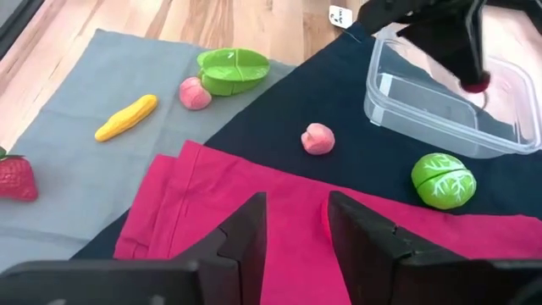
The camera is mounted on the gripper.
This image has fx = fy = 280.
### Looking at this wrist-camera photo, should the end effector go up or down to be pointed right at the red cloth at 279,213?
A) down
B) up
A)

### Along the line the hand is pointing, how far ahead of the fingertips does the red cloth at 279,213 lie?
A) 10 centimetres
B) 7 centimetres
A)

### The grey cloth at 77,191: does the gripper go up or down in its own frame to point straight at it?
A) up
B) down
B)

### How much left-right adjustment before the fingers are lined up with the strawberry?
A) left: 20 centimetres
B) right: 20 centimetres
A)

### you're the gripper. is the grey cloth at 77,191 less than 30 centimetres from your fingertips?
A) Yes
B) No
A)

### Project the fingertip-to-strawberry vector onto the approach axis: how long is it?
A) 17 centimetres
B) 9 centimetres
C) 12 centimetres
B)

